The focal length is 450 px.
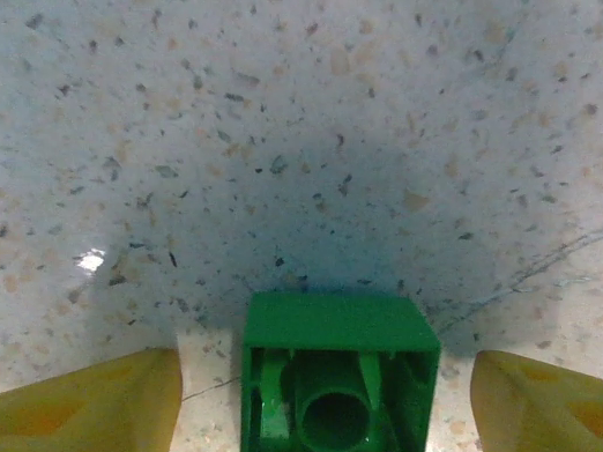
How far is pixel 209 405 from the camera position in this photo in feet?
0.323

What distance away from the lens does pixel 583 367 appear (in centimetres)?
9.9

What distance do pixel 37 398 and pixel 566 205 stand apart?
103mm

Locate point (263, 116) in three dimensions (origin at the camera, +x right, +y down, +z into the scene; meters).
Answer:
(-0.007, -0.021, 0.084)

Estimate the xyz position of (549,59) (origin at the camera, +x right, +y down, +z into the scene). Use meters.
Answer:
(0.048, -0.032, 0.083)

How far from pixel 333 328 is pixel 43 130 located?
64 millimetres

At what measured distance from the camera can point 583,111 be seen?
86 mm

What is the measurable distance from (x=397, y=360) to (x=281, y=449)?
0.030 m

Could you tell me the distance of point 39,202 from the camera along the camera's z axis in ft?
0.285

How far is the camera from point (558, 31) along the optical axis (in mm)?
82

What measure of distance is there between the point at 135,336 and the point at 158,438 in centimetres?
2.0

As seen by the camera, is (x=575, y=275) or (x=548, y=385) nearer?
(x=548, y=385)

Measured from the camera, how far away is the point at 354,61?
0.082 m

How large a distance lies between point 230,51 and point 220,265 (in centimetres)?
4.1

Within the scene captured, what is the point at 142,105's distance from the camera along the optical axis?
8.3cm

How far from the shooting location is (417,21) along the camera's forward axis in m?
0.081

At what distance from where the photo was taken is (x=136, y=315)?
0.093 metres

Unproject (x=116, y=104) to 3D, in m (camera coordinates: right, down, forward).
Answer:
(-0.034, -0.022, 0.083)

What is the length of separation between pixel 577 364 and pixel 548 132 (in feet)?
0.174
